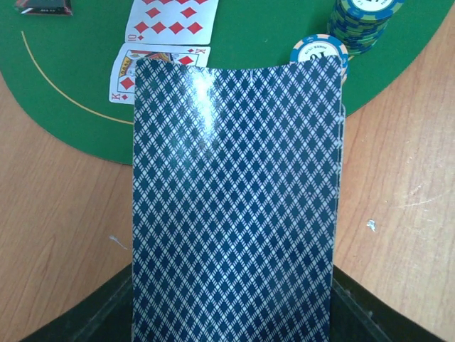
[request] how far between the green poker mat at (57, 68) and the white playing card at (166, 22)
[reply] Approx. 11.7 centimeters
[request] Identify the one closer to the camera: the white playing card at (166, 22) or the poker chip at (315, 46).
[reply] The poker chip
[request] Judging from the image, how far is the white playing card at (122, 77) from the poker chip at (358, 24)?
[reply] Approx. 19.2 centimeters
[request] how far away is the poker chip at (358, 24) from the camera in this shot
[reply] Approx. 18.7 centimeters
